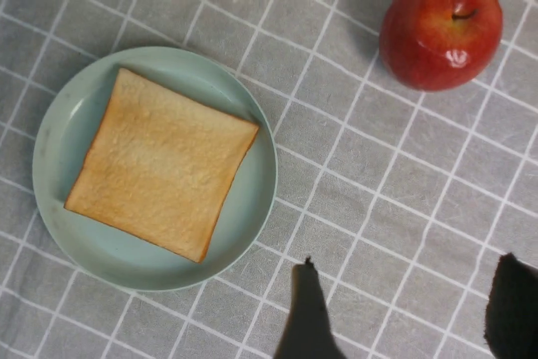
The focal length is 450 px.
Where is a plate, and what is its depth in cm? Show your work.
Location: (120, 258)
Edge pixels: (33, 169), (276, 169)
Span in the image = 276 − 33 = 243 px
Physical span ≈ 18.9 cm
Depth = focal length × physical span ÷ span in the image = 450 × 18.9 ÷ 243 = 35.0 cm
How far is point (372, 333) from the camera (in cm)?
36.5
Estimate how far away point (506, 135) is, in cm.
37.2
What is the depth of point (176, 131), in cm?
33.0
